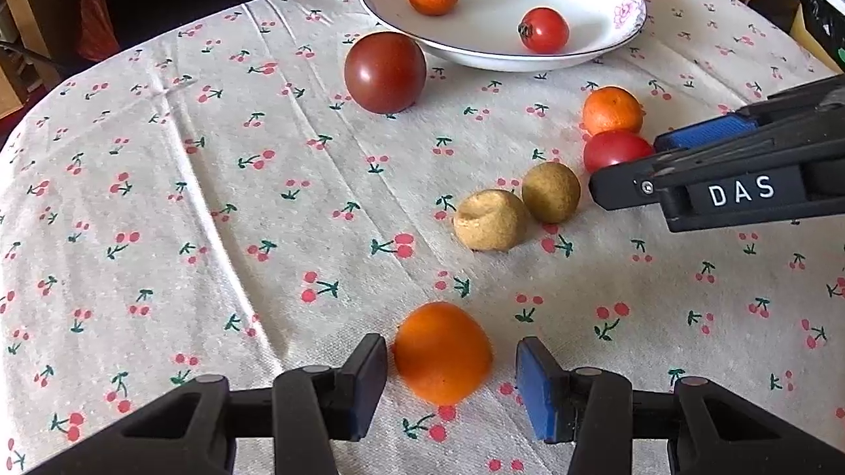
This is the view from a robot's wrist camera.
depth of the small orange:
0.146 meters
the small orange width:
0.030 meters
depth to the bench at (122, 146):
0.231 meters
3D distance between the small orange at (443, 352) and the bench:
0.222 meters
